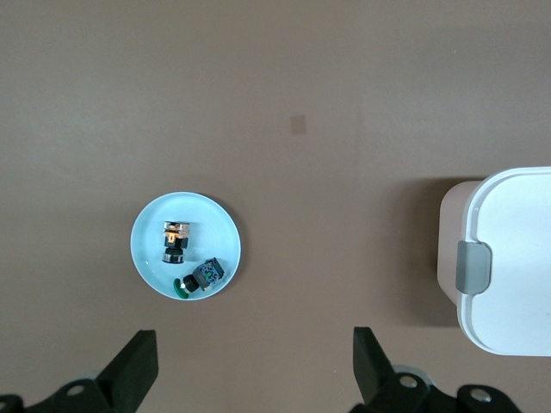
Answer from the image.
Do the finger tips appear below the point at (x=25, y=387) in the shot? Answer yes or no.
no
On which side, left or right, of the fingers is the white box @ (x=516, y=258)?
right
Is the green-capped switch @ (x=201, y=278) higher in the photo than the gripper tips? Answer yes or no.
yes
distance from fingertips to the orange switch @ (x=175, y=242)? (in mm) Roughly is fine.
roughly 396 mm
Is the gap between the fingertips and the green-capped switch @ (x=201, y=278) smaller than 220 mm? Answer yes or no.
no
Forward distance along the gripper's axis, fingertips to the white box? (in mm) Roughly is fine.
roughly 233 mm
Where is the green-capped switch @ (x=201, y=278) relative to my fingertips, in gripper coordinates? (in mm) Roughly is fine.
left by 117 mm, down by 83 mm, forward by 375 mm
